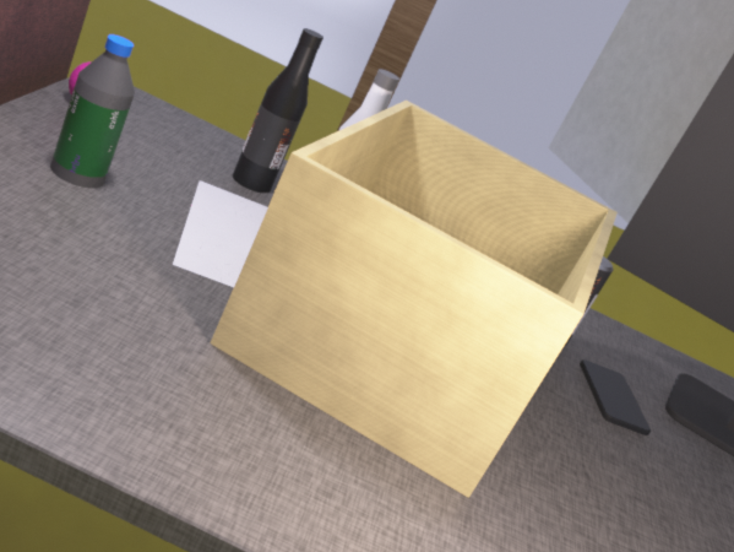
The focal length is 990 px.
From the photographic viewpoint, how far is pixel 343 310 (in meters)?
0.939

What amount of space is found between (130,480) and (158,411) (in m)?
0.102

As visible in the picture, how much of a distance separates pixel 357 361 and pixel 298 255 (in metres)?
0.117

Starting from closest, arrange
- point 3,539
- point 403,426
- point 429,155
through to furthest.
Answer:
point 403,426 < point 429,155 < point 3,539

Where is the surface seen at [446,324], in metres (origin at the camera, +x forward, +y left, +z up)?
(0.912, -0.073, -0.045)

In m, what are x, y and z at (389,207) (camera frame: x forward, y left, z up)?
(0.897, -0.020, 0.061)

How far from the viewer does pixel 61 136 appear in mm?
1163

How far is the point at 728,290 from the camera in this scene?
1348 mm

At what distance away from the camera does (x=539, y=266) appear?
127.2 cm

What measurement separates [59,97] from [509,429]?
2.749 ft

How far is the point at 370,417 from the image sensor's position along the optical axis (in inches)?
37.92

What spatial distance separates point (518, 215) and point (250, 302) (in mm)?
437

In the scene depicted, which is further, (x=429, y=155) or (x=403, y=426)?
(x=429, y=155)

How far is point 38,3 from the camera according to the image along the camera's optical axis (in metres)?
1.359

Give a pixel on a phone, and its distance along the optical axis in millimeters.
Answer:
[614, 398], 1292 millimeters

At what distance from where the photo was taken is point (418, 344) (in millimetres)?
926

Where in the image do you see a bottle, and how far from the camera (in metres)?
[96, 117], 1.138 metres

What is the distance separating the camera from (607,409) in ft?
4.109
